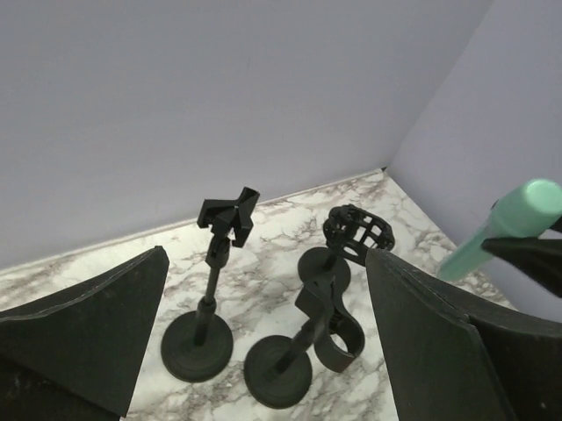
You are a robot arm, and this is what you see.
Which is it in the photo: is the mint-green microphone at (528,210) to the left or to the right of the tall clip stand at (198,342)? right
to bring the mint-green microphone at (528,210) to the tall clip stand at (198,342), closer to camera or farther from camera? farther
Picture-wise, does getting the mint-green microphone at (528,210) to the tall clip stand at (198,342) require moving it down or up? down
